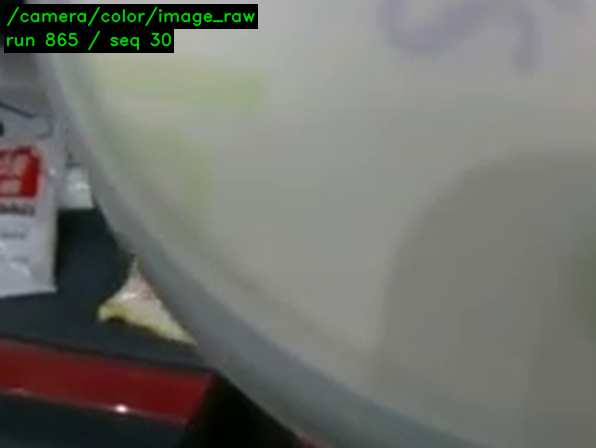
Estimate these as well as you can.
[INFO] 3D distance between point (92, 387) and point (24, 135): 8 inches.
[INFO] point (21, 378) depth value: 29 inches.
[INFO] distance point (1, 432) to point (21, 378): 16 inches.
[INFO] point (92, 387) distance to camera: 28 inches.
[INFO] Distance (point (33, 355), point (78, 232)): 4 inches.
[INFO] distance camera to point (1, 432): 43 inches.
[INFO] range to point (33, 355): 28 inches.
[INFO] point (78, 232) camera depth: 30 inches.
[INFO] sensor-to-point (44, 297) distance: 29 inches.
